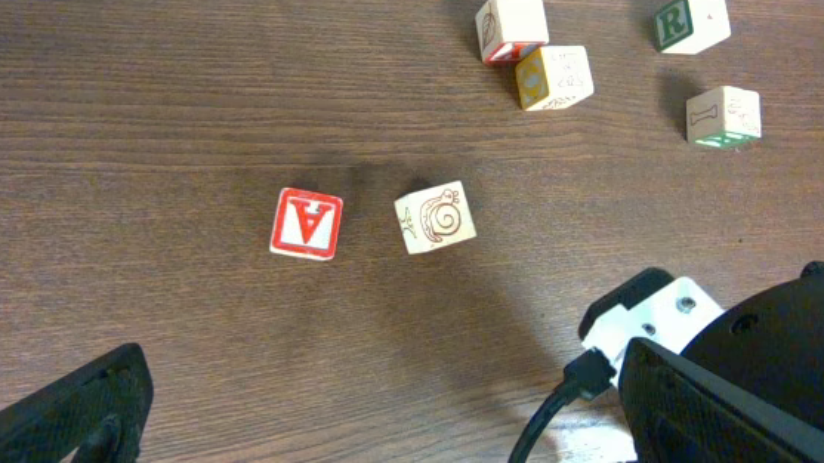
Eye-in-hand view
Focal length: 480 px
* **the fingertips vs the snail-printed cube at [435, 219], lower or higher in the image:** Lower.
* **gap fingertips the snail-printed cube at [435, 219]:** 152 millimeters.
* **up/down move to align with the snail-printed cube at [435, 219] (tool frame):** 45 millimeters down.
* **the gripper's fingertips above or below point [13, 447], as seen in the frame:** Above.
